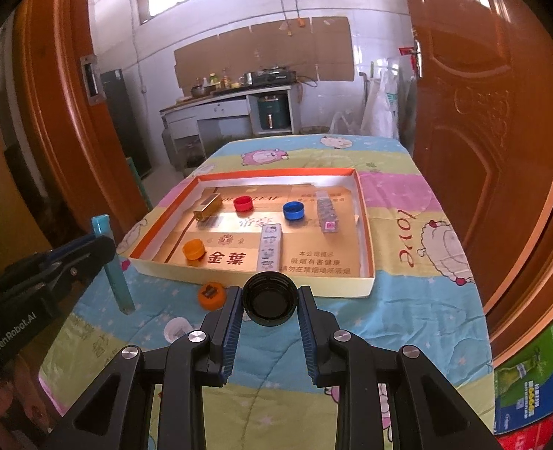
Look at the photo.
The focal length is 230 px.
Question: what depth is the orange cap @ (194, 250) at
(in centimetres)
Answer: 28.9 centimeters

Question: Find the depth of the surface at (441, 315). (in centimetres)
Answer: 17.4 centimeters

Question: Which one is more in the foreground, the black bottle cap @ (270, 298) or the white lighter @ (270, 247)?
Answer: The black bottle cap

Question: What is the direct line distance between the cartoon-print cloth @ (405, 295) and the black bottle cap @ (270, 298) (centimetres)?
Answer: 16.4 centimeters

Question: Out of the cartoon-print cloth @ (405, 295) and the gold box @ (208, 206), which is closer in?
Answer: The cartoon-print cloth

